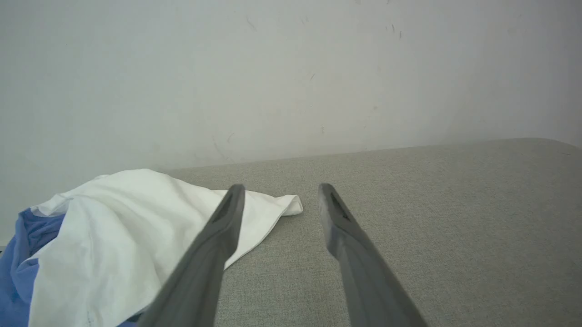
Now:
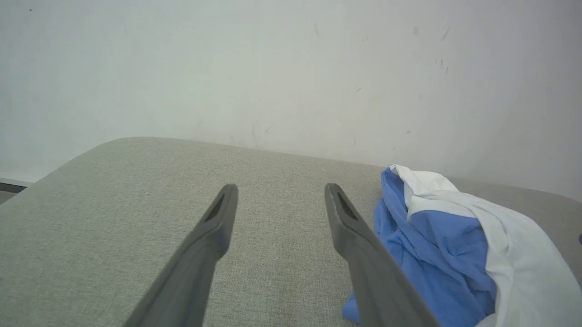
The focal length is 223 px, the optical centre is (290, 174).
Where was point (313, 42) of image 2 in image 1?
[250, 37]
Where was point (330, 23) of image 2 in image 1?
[263, 12]
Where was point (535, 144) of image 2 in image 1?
[507, 91]
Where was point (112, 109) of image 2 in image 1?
[62, 154]
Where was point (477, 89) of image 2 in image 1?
[436, 48]
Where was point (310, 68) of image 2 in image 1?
[254, 65]
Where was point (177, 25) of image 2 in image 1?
[97, 51]
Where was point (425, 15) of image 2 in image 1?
out of view
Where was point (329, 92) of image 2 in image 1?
[282, 86]
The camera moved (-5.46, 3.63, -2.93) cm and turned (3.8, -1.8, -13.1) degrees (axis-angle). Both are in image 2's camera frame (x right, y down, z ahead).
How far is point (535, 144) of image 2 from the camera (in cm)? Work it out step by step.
In image 1: (507, 91)
Lens distortion: too large to triangulate
Depth by eye: about 55.5 cm
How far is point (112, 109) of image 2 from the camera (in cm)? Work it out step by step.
In image 1: (62, 154)
Lens distortion: too large to triangulate
Depth by eye: about 59.2 cm
